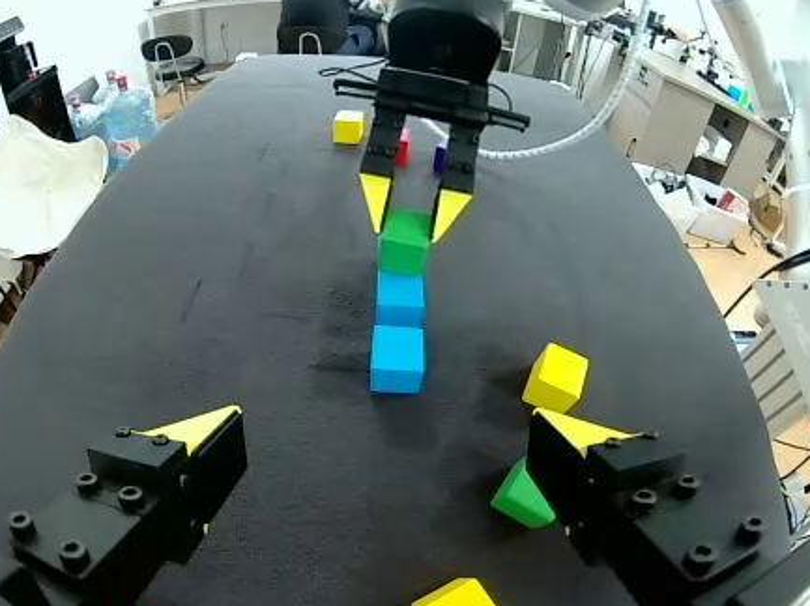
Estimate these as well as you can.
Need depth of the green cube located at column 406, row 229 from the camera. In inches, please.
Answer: 9.9 inches
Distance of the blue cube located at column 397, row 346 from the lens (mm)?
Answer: 226 millimetres
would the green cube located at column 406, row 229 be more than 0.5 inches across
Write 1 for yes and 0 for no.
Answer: 1
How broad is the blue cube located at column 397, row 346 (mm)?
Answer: 30 millimetres
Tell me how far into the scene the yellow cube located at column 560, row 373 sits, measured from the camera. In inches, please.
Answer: 8.6 inches
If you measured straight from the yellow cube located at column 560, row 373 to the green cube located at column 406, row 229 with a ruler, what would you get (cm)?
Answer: 13.3 centimetres
